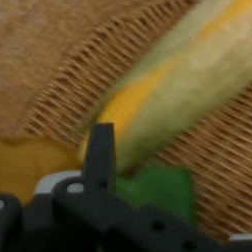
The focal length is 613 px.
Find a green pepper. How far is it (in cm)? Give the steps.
Pixel: (158, 188)
Edge pixels: (127, 176), (194, 198)
Size in pixels = √((194 - 127)² + (198 - 176)²) = 71 px
True size ≈ 3.5 cm
Distance from the camera = focal length · true size / size in pixels = 613 · 3.5 / 71 = 30.2 cm
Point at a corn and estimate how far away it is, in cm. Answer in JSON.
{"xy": [249, 39], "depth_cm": 31.3}
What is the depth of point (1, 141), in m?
0.33
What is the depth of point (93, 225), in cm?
11.9
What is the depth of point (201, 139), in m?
0.36
